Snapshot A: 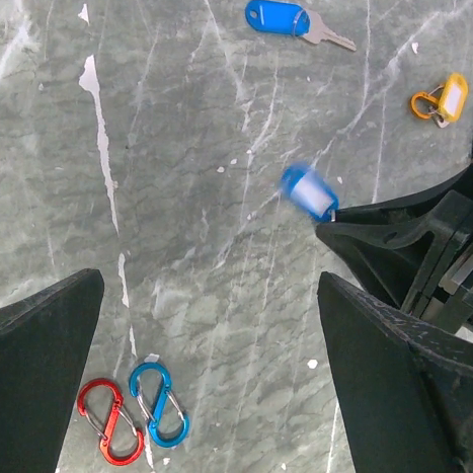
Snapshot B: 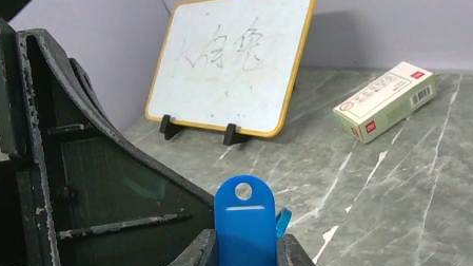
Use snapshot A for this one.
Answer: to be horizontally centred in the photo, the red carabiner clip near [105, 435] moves right.
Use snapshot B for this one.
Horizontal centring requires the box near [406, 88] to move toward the left.
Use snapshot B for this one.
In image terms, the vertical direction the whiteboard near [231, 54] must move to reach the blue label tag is down.
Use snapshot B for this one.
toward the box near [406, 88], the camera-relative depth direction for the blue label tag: farther
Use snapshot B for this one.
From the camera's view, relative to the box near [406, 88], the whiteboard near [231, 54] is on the left.
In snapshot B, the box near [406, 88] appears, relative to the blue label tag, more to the right.
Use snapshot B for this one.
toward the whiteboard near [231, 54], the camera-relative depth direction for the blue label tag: farther
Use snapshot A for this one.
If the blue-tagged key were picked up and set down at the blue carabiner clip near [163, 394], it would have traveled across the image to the left.
